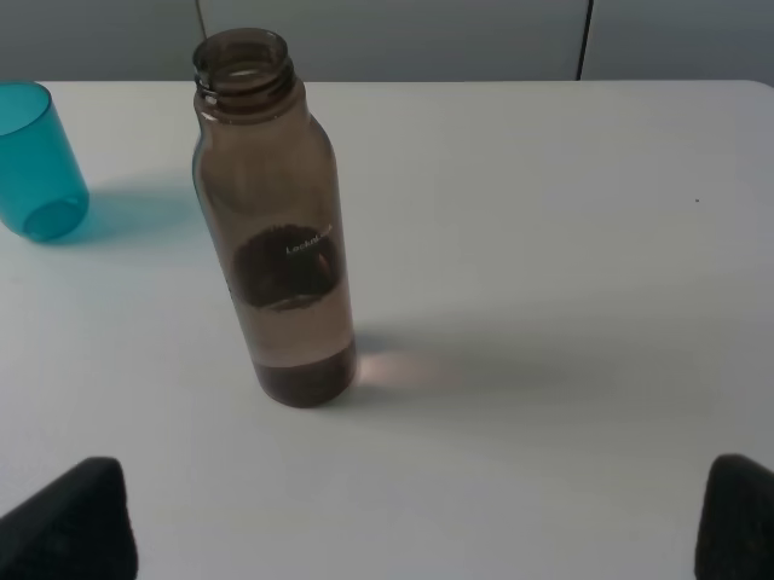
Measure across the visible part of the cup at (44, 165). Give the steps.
True size ≈ 11.2 cm
Opposite edges: (44, 88), (44, 242)
Apparent size = 242 - 88 = 154 px
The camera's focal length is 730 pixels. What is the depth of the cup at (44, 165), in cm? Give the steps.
Depth = focal length * true size / apparent size = 730 * 11.2 / 154 = 53.1 cm
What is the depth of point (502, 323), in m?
0.496
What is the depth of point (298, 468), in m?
0.428
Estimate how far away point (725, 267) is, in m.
0.527
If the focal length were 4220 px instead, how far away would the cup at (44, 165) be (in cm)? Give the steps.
Depth = focal length * true size / apparent size = 4220 * 11.2 / 154 = 306.9 cm
